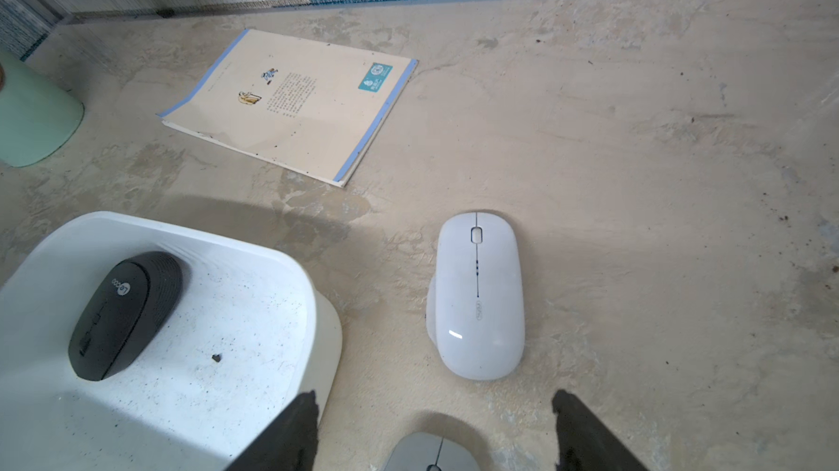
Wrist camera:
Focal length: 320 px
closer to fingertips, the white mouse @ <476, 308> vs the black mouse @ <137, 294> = The white mouse.
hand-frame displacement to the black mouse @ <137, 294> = 23.8 cm left / 6.5 cm down / 14.0 cm forward.
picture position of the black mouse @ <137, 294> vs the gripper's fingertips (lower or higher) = Higher.
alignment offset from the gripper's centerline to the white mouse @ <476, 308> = 2.5 cm right / 4.3 cm down.
